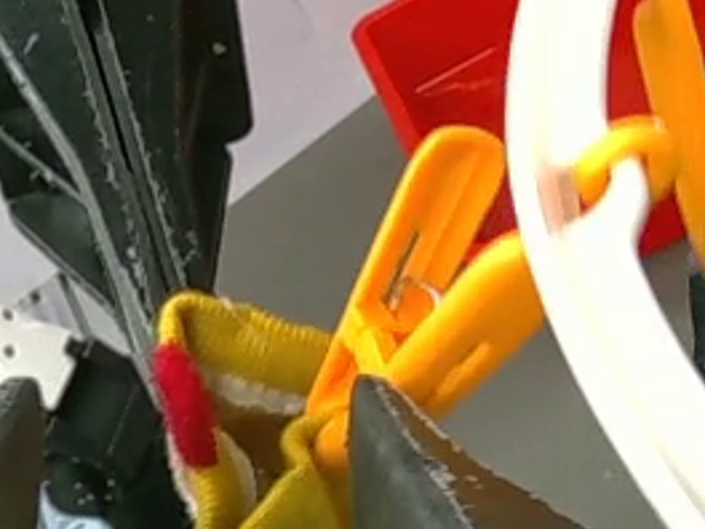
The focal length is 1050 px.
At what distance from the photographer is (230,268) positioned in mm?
819

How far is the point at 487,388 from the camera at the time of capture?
641mm

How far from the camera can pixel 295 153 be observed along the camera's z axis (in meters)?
0.953

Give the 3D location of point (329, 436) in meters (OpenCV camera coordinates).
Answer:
(-0.004, 0.026, 0.159)

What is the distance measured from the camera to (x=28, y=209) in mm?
223

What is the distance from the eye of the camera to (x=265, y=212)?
845 mm

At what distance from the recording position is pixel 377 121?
85.8cm

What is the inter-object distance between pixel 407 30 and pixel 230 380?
0.659m

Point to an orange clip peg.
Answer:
(436,289)

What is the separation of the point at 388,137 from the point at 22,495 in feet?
2.397

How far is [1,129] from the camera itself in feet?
0.716

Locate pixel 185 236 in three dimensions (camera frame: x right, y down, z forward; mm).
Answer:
(-30, -5, 185)

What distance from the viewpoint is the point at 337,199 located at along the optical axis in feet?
2.687

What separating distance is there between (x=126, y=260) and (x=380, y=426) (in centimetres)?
7.7
